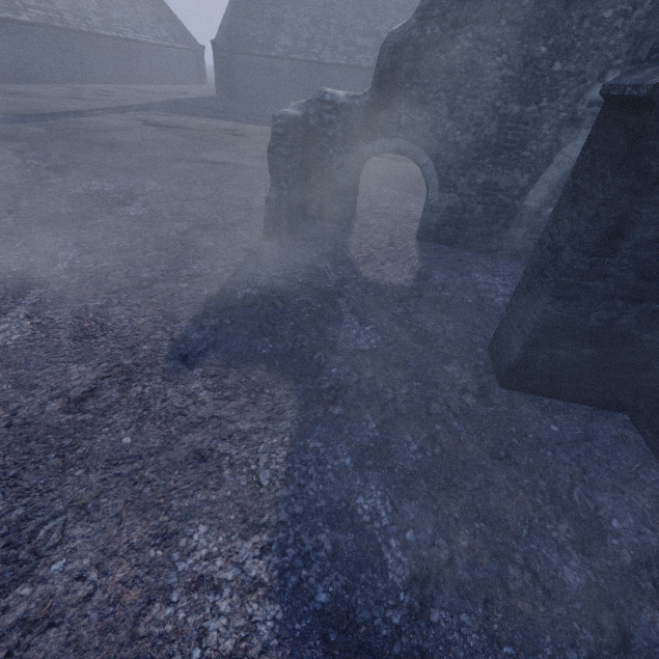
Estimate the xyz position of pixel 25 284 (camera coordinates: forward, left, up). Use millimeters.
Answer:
(3655, 3349, 490)

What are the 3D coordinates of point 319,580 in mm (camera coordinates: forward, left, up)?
(1784, 55, -1351)

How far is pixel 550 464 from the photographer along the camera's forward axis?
2.50 metres

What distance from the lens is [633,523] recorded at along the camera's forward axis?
220cm

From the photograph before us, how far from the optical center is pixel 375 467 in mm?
2338

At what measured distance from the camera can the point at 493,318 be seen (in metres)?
4.07

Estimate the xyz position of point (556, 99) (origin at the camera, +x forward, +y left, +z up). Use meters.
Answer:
(4.37, -2.99, 3.03)

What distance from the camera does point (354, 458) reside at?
238cm

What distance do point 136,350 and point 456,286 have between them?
394cm

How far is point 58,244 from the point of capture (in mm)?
4458

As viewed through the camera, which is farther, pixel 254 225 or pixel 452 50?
pixel 254 225

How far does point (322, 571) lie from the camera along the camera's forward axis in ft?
5.97

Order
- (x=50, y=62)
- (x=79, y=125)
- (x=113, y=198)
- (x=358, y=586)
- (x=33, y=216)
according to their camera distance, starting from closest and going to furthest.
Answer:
1. (x=358, y=586)
2. (x=33, y=216)
3. (x=113, y=198)
4. (x=79, y=125)
5. (x=50, y=62)

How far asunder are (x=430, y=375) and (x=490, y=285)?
2.34 metres

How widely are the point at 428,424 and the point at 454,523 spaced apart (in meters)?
0.74

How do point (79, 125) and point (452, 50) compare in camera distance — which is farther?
point (79, 125)

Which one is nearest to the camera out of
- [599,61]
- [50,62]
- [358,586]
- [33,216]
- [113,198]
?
[358,586]

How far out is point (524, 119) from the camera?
4.58m

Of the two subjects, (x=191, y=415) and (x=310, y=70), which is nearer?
(x=191, y=415)

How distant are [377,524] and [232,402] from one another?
1.38 meters

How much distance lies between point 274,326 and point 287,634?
2.46 meters

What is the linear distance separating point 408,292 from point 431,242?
76.7 inches

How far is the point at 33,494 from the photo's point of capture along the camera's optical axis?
198 cm
